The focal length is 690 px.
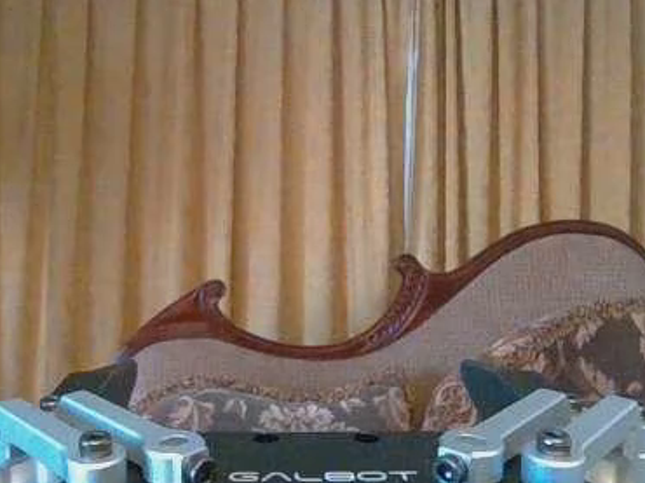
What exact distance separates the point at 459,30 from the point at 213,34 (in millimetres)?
923

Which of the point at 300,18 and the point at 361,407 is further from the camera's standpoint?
the point at 300,18

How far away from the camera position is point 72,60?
2337 mm

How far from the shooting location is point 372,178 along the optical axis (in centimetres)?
249.8

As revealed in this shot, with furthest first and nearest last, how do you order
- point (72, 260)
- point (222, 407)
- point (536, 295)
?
point (72, 260)
point (536, 295)
point (222, 407)

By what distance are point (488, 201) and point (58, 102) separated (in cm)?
162.4

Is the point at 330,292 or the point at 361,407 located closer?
the point at 361,407

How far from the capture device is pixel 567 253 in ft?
6.781

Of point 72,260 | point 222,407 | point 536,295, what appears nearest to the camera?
point 222,407

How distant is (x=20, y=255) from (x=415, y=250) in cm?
140.7

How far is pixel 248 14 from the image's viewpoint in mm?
2434

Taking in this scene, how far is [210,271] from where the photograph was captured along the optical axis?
2418 millimetres

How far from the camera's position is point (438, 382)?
1.921 meters

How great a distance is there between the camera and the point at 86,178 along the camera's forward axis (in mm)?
2357

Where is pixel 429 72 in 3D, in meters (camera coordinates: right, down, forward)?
(0.394, -0.627, 2.556)

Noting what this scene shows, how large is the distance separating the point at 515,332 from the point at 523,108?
1.093 m

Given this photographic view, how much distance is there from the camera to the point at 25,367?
2362 mm

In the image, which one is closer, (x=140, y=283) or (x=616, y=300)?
(x=616, y=300)

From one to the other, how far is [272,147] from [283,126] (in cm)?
8.6

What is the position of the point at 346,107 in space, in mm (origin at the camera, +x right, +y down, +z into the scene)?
(83, -491, 2505)

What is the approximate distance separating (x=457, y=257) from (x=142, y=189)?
1.181 m

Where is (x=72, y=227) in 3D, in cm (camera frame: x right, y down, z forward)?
(-88.2, -4.8, 235.5)

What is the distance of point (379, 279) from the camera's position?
250.9 centimetres
